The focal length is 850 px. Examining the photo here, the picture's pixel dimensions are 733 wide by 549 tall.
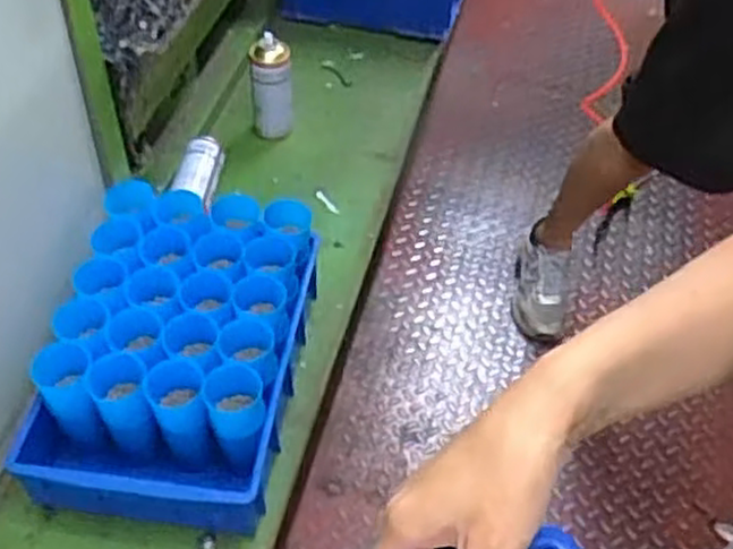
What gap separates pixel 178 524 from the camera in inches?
37.18

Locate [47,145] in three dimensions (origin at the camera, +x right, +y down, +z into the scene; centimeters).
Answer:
(-37.0, -15.0, 99.3)

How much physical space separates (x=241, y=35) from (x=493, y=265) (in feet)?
2.194

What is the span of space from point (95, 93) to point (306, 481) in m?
0.708

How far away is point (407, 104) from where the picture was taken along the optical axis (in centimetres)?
146.8

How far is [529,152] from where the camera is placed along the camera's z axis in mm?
1941

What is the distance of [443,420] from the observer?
150.9 cm

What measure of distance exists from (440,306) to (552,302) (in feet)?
0.699

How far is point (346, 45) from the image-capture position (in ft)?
4.923

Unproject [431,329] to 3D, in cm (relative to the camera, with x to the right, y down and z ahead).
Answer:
(12.3, 10.6, 161.6)

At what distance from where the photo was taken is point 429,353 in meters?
1.589

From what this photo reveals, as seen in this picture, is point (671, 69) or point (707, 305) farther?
point (671, 69)

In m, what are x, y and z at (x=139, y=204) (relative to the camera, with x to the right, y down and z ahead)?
(-0.277, -0.086, 1.044)

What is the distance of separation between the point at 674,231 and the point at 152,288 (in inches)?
47.83

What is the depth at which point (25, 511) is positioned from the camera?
37.37 inches

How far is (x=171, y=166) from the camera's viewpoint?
1.318m

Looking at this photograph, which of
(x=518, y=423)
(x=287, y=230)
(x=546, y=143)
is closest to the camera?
(x=518, y=423)

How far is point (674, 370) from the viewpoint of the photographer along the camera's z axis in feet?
1.287

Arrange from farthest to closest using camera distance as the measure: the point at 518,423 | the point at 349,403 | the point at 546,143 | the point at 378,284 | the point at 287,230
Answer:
1. the point at 546,143
2. the point at 378,284
3. the point at 349,403
4. the point at 287,230
5. the point at 518,423

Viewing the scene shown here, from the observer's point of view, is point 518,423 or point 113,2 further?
point 113,2

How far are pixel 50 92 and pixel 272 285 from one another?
13.05 inches

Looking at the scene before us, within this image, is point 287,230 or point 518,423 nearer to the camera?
point 518,423

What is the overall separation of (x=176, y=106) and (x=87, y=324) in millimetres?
482
